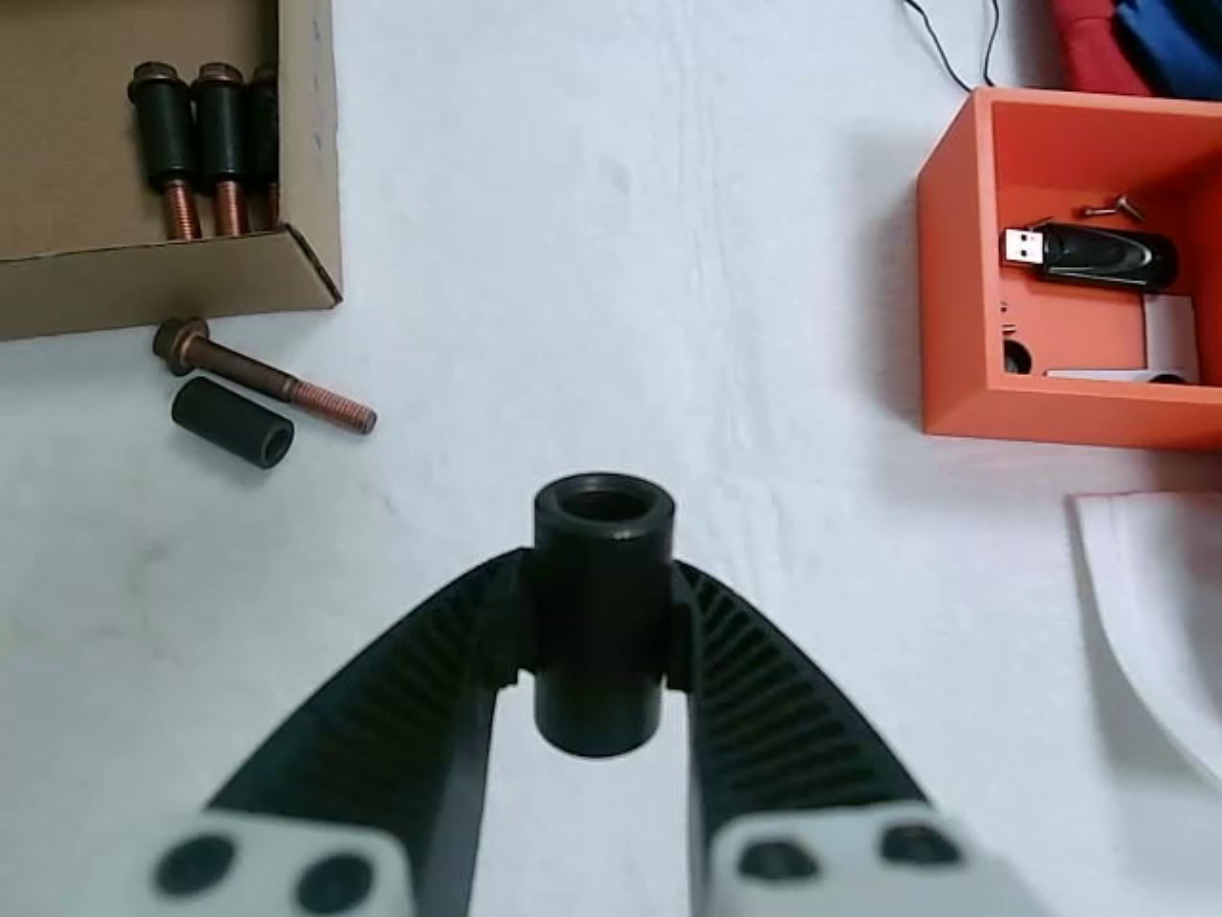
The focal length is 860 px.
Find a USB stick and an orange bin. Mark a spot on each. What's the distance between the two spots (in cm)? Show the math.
USB stick: pixel (1089, 249), depth ≈ 30.2 cm
Orange bin: pixel (948, 285), depth ≈ 28.6 cm
Difference across the image ≈ 5.8 cm
Depth difference = 30.2 - 28.6 = 1.6 cm
Straight-line distance = √(difference across the image² + depth difference²) = √(5.8² + 1.6²) = 6.0 cm
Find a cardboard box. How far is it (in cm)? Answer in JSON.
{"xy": [151, 285], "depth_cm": 27.5}
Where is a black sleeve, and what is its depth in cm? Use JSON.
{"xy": [233, 423], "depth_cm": 27.7}
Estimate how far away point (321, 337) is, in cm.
30.2
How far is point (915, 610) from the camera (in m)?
0.282
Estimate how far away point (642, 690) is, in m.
0.137
